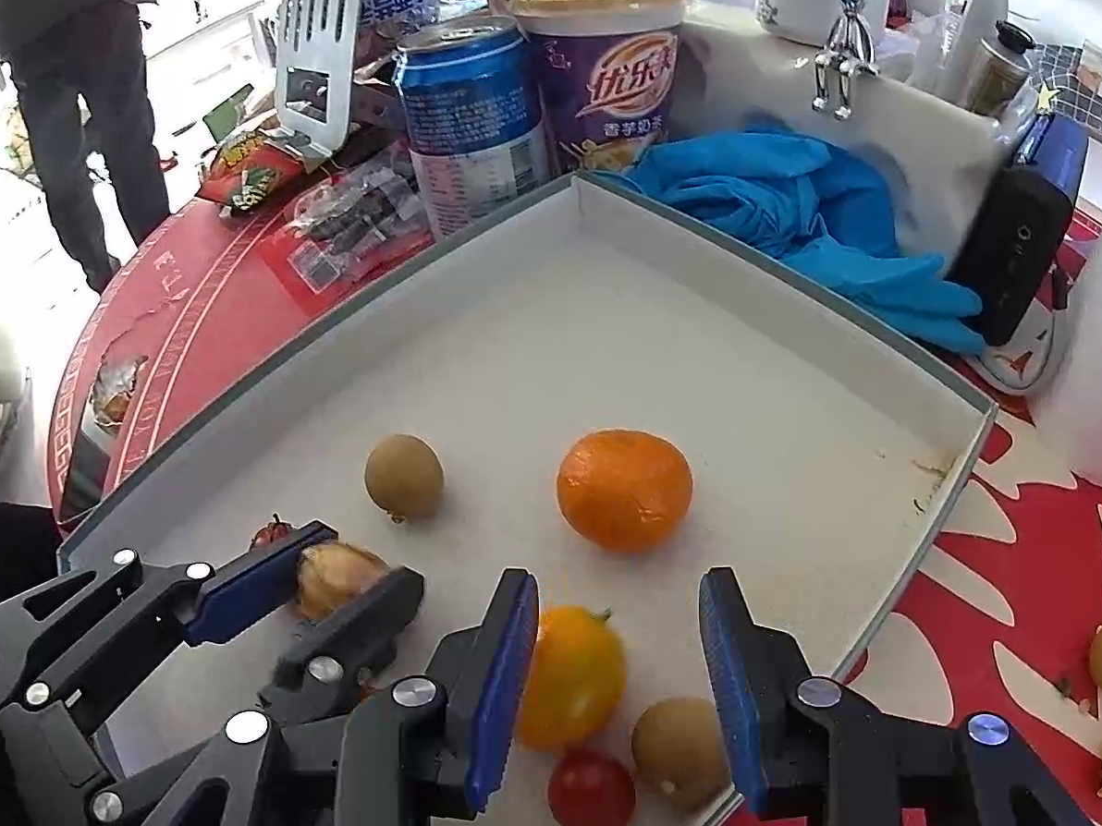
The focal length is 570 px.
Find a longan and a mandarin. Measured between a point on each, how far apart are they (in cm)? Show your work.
Longan: at (402, 477), depth ≈ 16.7 cm
Mandarin: at (624, 491), depth ≈ 15.1 cm
Difference in the image plane ≈ 6.8 cm
Depth difference = 16.7 - 15.1 = 1.6 cm
Distance = √(difference in the image plane² + depth difference²) = √(6.8² + 1.6²) = 7.0 cm
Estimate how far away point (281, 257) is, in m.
0.255
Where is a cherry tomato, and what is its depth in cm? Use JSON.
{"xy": [592, 793], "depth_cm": 11.6}
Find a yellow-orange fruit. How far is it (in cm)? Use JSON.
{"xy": [569, 677], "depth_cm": 12.1}
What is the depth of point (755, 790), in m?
0.061
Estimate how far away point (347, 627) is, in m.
0.119
